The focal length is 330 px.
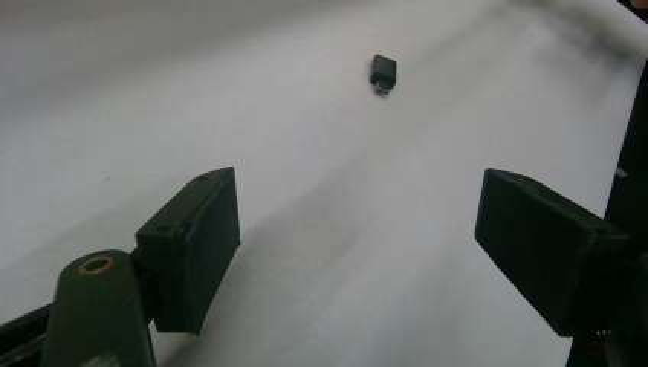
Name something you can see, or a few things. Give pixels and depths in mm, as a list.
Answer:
- adapter plug [384,74]: 189 mm

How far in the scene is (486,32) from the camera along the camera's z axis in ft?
0.892

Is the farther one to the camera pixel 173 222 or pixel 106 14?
pixel 106 14

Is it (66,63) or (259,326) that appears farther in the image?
(66,63)

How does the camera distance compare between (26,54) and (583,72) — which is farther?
(583,72)

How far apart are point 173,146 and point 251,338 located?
0.080 meters

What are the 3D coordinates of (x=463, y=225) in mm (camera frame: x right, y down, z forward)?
(69, 21, 165)

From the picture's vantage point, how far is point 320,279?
12.8 centimetres

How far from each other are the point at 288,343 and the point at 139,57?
137mm

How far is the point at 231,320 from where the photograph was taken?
0.111m

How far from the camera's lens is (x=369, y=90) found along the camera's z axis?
7.42 inches

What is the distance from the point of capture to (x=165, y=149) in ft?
0.432

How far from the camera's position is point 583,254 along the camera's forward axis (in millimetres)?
66

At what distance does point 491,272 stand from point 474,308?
21mm

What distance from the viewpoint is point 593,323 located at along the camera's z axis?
69mm

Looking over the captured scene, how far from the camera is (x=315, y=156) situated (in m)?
0.155

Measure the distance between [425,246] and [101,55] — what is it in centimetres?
16.6

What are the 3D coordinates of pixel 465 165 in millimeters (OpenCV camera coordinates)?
(79, -10, 186)
